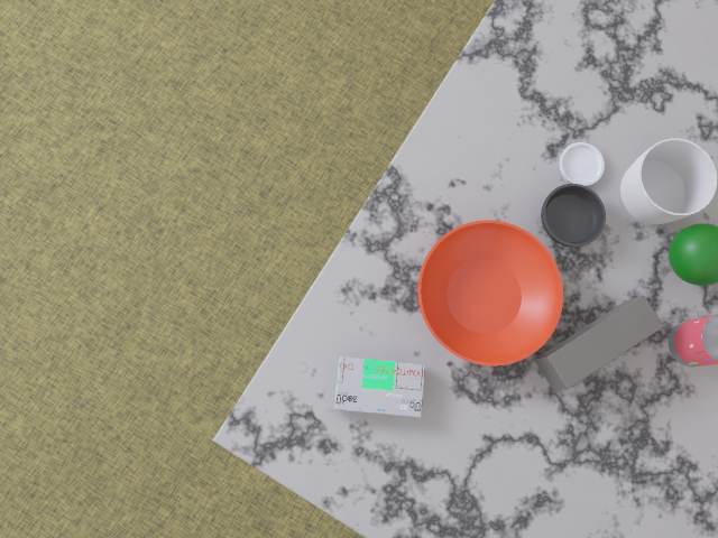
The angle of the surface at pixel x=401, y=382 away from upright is 90°.
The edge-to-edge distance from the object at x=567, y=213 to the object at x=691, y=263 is 2.9 in.
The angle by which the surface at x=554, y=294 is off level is 55°.
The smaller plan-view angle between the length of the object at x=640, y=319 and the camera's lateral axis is 32°.
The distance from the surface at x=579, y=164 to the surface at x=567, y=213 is 2.4 in.
